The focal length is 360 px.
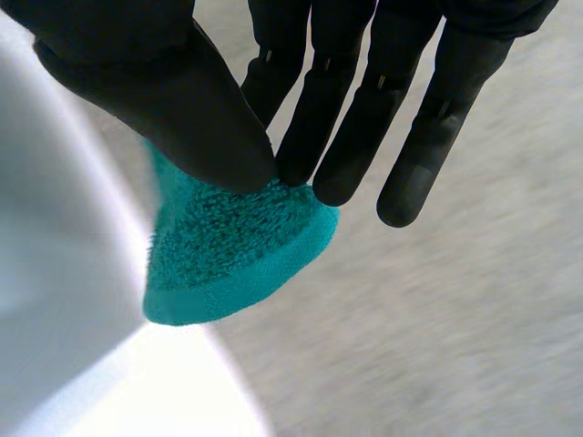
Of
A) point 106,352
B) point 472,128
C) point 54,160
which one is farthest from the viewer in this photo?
point 472,128

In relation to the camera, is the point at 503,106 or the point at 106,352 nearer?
the point at 106,352

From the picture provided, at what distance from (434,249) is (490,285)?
0.11m

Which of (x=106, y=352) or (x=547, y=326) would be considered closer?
(x=106, y=352)

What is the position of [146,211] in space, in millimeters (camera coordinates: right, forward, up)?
(-254, 640, 7)

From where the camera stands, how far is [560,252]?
58.6 cm

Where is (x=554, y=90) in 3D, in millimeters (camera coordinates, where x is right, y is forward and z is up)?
(431, 576, 203)

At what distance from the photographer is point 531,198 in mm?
586

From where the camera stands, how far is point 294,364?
63.0cm

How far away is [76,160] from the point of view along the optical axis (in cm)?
53.1

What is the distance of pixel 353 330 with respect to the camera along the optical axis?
619 millimetres

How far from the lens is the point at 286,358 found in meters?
0.63

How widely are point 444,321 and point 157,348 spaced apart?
457mm

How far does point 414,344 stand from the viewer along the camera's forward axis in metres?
0.61

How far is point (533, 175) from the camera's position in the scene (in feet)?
1.92

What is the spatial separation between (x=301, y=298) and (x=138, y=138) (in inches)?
15.91

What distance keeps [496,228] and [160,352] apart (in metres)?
0.55

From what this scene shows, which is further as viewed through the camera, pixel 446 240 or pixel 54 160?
pixel 446 240

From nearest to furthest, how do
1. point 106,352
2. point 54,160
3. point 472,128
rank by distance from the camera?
point 106,352
point 54,160
point 472,128

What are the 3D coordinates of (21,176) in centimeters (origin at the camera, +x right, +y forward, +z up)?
(-30.3, 40.3, 4.5)

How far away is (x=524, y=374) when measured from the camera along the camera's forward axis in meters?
0.60

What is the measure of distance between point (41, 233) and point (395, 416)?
60.8 centimetres

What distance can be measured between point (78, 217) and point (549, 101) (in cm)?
72.9
